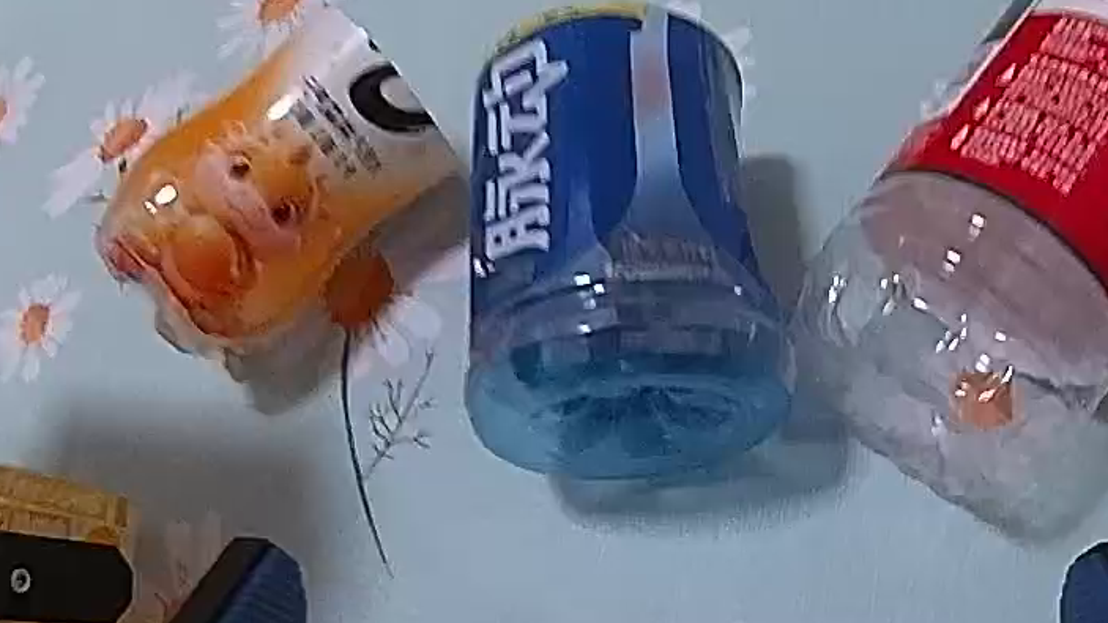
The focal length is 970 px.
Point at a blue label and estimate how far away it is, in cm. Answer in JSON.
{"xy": [606, 155], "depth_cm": 18.4}
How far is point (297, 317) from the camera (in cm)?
25.5
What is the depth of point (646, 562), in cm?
20.8
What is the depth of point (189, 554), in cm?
22.7
